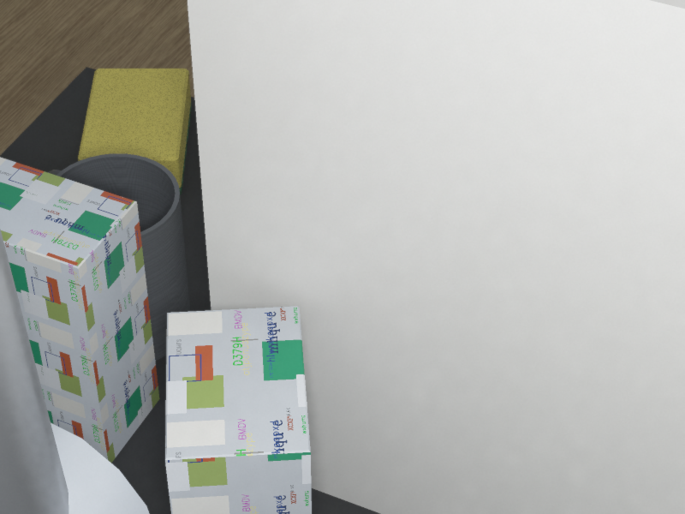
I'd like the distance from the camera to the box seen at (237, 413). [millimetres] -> about 771 mm
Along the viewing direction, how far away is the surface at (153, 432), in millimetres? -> about 967 mm
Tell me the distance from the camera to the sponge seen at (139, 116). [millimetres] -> about 1144 mm
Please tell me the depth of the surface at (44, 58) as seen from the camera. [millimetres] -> about 2492 mm
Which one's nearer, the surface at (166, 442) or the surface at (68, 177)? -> the surface at (166, 442)
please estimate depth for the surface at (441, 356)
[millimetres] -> about 810 mm
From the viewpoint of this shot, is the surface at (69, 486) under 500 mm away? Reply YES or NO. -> NO
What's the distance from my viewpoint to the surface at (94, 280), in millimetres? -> about 855 mm
